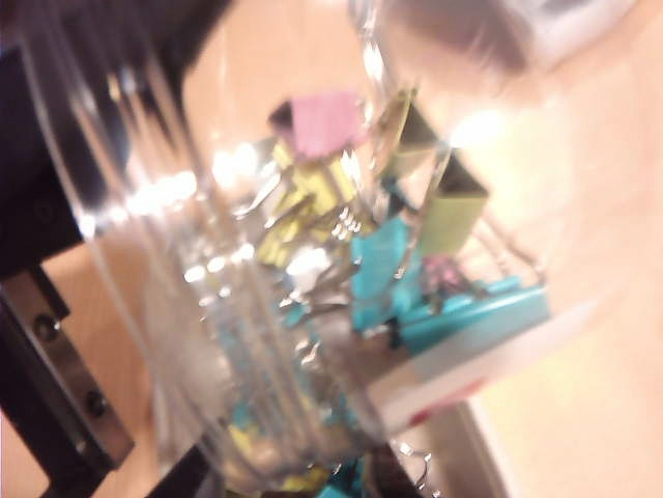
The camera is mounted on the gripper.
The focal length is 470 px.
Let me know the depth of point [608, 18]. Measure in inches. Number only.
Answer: 12.1
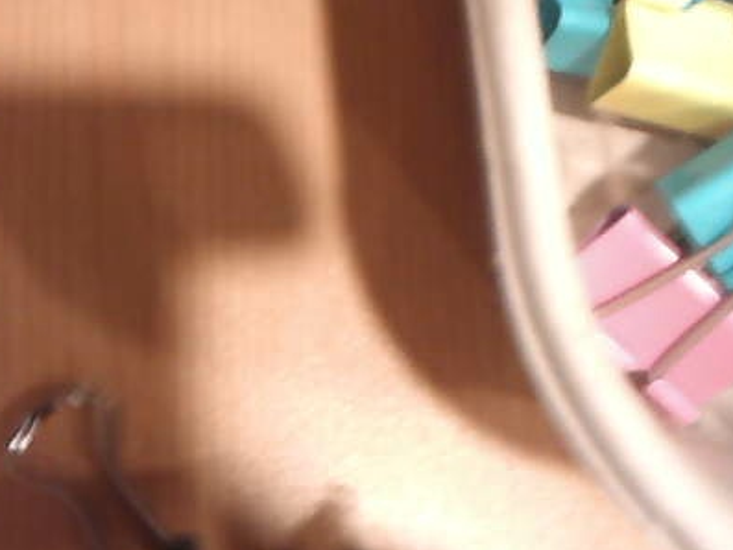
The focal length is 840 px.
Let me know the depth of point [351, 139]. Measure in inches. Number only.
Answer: 4.7
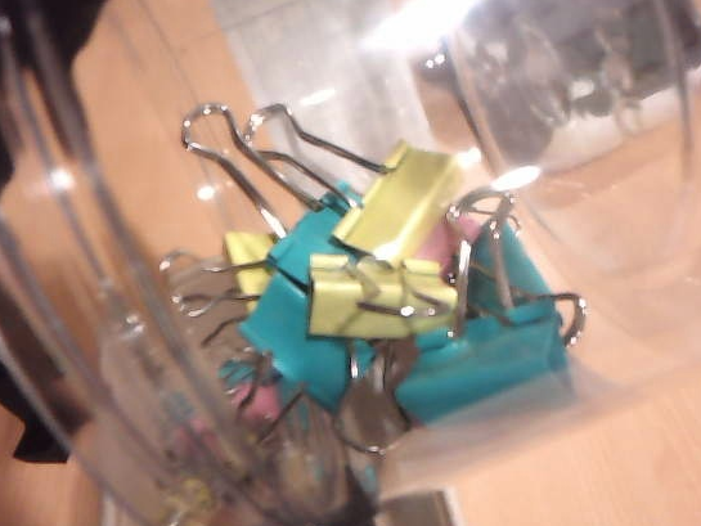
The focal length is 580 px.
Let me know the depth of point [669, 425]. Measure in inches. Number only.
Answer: 10.4
